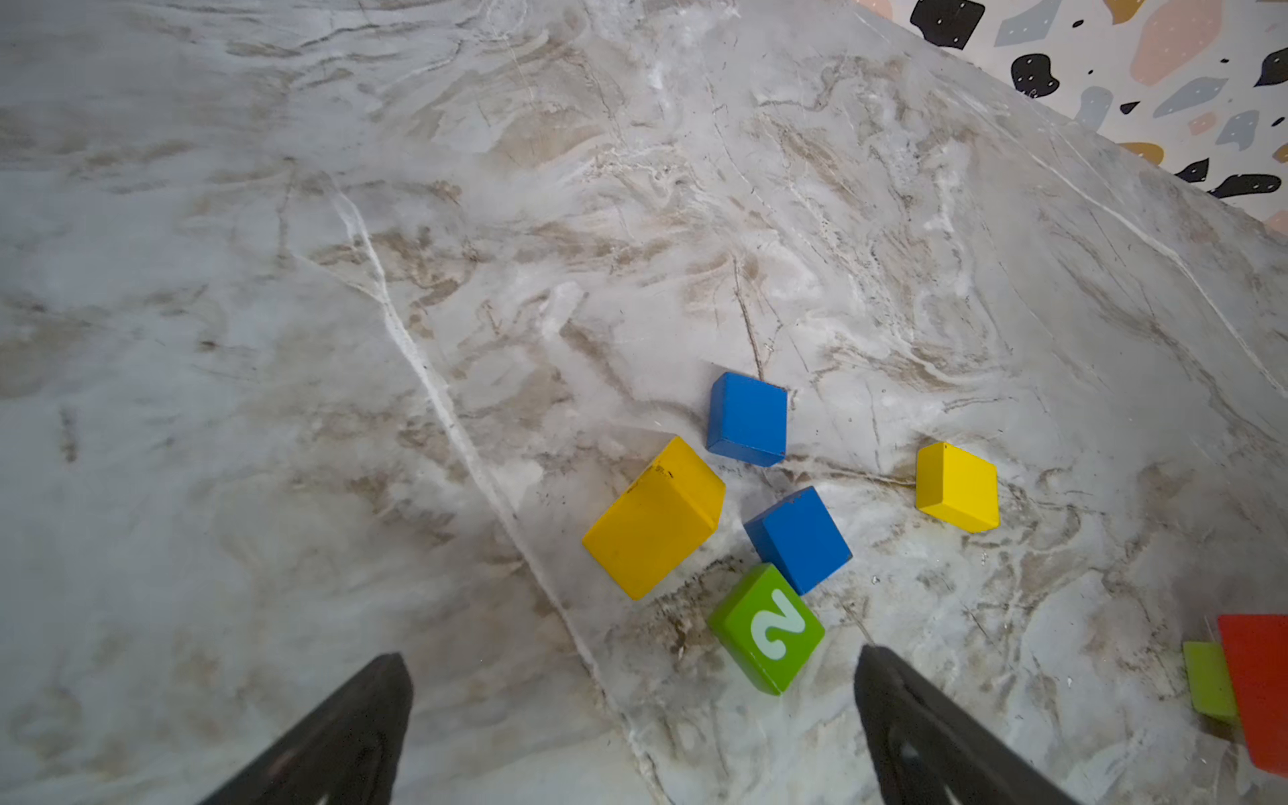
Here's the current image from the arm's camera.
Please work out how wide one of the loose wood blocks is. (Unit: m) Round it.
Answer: Approximately 0.03 metres.
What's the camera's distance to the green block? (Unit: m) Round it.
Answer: Approximately 0.16 metres.
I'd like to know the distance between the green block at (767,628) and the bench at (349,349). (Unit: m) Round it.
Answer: Approximately 0.18 metres.
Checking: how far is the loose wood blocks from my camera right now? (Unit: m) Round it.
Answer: Approximately 0.18 metres.
